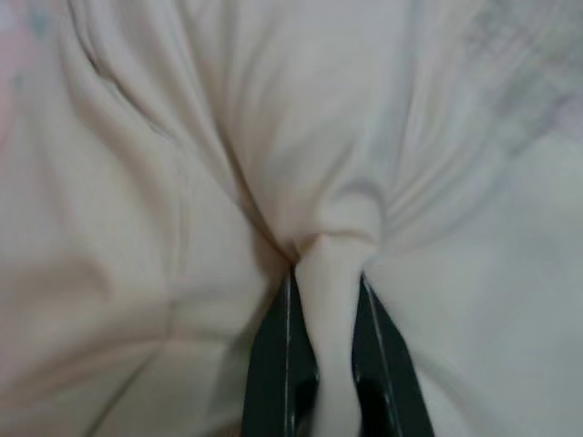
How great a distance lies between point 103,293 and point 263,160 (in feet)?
0.158

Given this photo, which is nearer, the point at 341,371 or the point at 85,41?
the point at 341,371

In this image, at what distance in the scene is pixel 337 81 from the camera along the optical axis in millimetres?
97

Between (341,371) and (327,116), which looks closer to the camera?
(341,371)

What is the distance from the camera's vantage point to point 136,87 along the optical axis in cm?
10.4

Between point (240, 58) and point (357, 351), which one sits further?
point (240, 58)

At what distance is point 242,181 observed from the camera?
0.100 metres

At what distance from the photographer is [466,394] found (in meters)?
0.090

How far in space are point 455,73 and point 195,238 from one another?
102 mm

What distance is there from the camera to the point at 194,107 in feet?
0.334

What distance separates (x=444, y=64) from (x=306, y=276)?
9.4 cm

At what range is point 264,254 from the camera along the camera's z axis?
0.316 feet

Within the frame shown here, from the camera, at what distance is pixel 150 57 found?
10.6cm

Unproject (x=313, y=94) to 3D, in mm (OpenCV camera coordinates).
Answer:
(5, -32, 95)

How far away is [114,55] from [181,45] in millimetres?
20

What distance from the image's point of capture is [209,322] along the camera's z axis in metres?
0.087

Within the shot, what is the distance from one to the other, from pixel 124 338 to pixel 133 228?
25mm

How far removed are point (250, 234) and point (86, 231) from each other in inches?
1.54

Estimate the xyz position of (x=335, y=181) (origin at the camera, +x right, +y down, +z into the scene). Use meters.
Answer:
(0.011, -0.009, 0.091)

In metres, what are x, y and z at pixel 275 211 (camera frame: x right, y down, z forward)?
(-0.004, -0.001, 0.094)

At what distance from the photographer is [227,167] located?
0.327 ft
